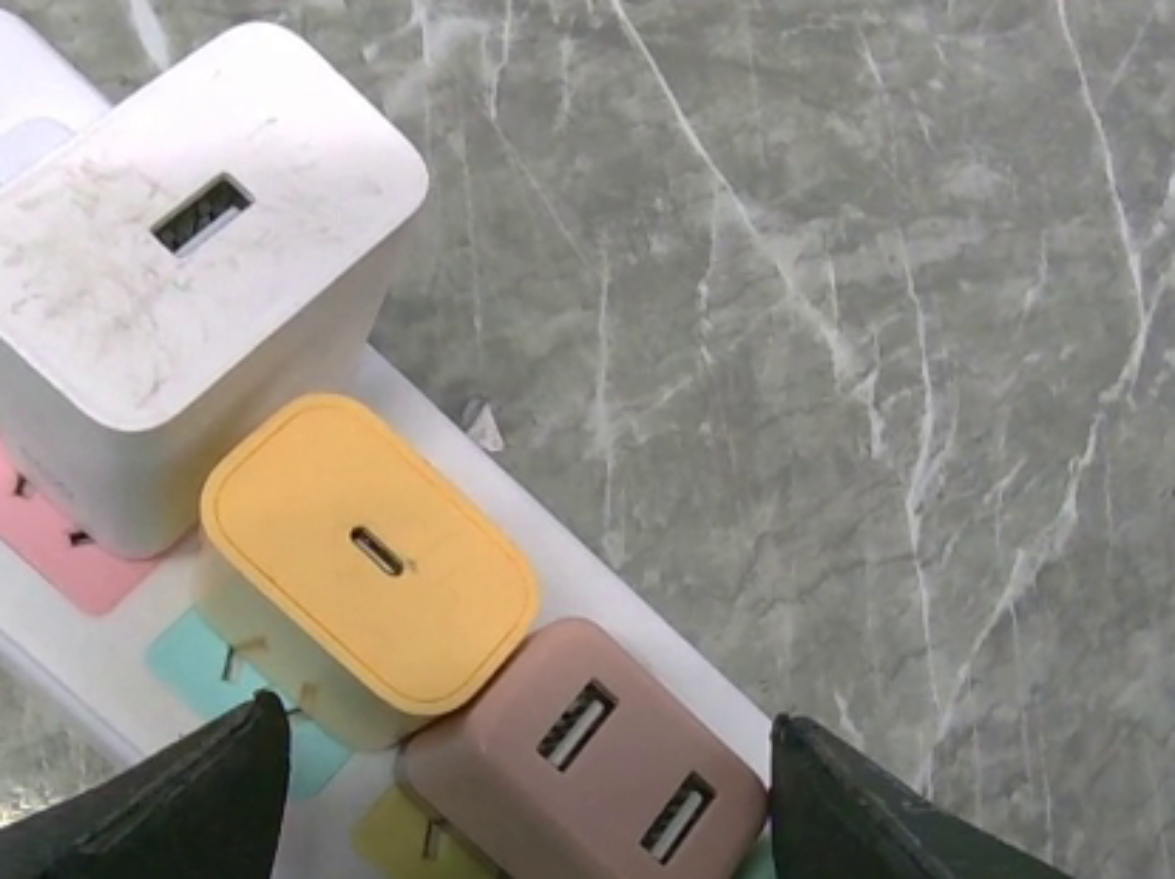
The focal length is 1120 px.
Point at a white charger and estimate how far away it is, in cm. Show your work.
Location: (185, 270)
Opposite edges: (64, 148), (298, 394)
Size in the image = √((298 - 64)² + (394 - 148)²) = 340 px
Physical size ≈ 3.9 cm
Distance = focal length × physical size / size in the image = 1120 × 3.9 / 340 = 12.8 cm
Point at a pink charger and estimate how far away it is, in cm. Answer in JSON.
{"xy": [577, 772], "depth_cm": 14.0}
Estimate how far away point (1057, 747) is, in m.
0.260
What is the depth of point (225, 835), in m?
0.124
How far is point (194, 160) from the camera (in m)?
0.130
